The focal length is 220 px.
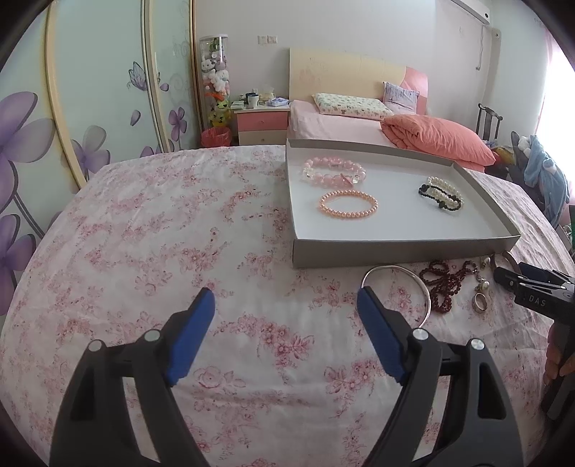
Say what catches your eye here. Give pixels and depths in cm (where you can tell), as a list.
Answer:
- thin silver bangle [399, 287]
- flowered wardrobe [54, 126]
- nightstand [262, 122]: 169.8 cm
- orange quilt [438, 138]: 91.9 cm
- shallow grey box [403, 252]: 17.4 cm

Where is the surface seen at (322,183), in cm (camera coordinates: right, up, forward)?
(4.6, 6.5, 27.8)

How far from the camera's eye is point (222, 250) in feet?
0.652

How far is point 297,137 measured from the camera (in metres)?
1.317

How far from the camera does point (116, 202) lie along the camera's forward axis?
0.833 ft

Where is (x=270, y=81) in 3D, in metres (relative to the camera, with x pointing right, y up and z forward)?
(-0.155, 1.445, 1.721)

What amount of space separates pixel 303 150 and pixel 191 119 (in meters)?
1.859

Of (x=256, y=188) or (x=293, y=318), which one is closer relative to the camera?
(x=293, y=318)

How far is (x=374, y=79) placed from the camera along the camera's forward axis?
5.366ft

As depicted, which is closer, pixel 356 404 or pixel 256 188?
pixel 356 404

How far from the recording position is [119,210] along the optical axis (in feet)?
0.787

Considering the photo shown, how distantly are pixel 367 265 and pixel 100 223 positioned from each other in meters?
0.331

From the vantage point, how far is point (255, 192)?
0.863 ft

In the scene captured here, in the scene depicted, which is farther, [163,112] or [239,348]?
[163,112]

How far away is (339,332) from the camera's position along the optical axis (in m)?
0.146

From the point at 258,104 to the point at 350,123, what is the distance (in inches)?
32.45

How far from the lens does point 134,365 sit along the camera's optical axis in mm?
50

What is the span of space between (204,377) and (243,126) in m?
1.914
